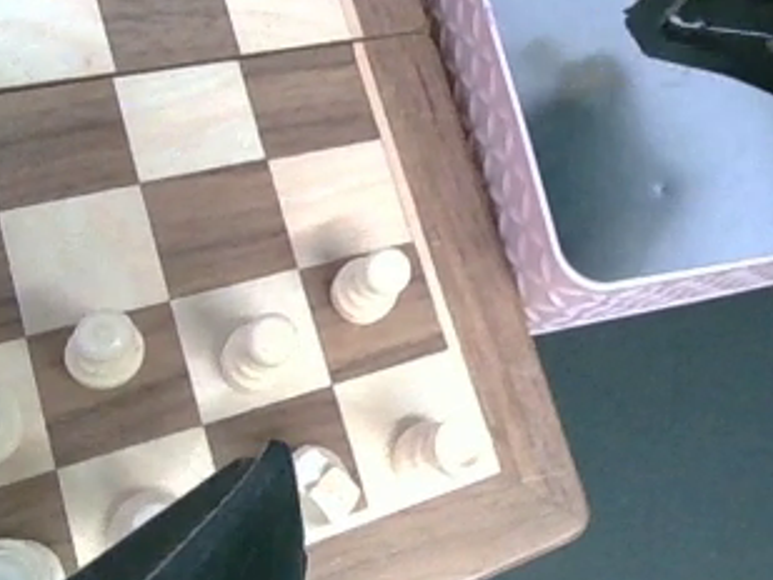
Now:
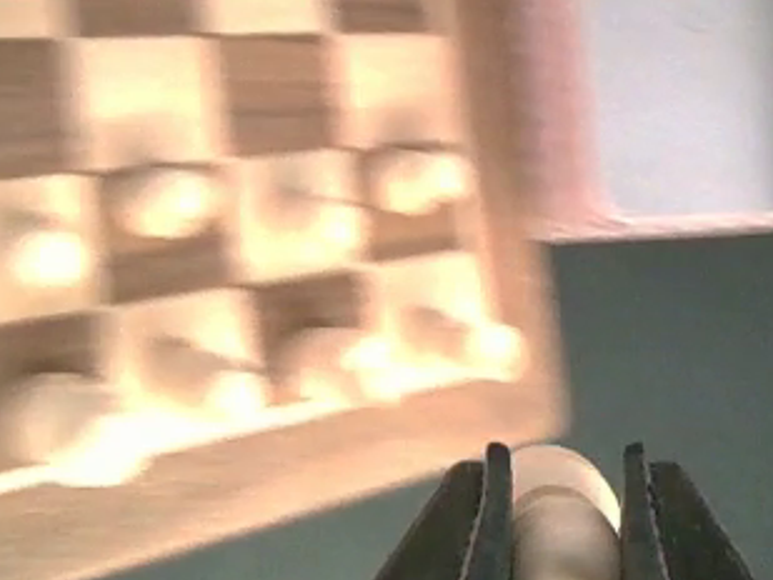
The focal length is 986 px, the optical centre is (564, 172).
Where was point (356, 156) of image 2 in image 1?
[308, 274]
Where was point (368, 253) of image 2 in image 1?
[336, 371]
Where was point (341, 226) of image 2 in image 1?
[298, 347]
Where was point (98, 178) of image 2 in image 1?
[35, 341]
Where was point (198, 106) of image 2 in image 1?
[131, 253]
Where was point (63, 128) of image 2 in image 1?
out of view
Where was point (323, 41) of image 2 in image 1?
[255, 168]
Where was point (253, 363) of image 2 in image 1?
hidden
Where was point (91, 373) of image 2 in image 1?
[41, 539]
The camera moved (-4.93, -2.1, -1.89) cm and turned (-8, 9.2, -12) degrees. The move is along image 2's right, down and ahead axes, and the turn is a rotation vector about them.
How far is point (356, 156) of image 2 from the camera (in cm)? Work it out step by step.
Same point in image 1: (308, 274)
Lens distortion: small
With the camera's turn undone = (308, 274) rotated by (8, -9.2, 12) degrees = (129, 63)
Parallax in x = 129 - 356 = -227 px
Pixels from centre = 129 - 564 = -435 px
Depth = (focal length * move right - pixels from centre * move ahead) / parallax = (986 * (-4.93) - (-435) * (-1.89)) / (-227) = (-4860.98 - 822.15) / (-227) = -5683.13 / (-227) = 25.0 cm
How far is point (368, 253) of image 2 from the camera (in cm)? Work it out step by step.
Same point in image 1: (336, 371)
Lens distortion: small
With the camera's turn undone = (336, 371) rotated by (8, -9.2, 12) degrees = (143, 168)
Parallax in x = 143 - 368 = -225 px
Pixels from centre = 143 - 564 = -421 px
Depth = (focal length * move right - pixels from centre * move ahead) / parallax = (986 * (-4.93) - (-421) * (-1.89)) / (-225) = (-4860.98 - 795.69) / (-225) = -5656.67 / (-225) = 25.1 cm
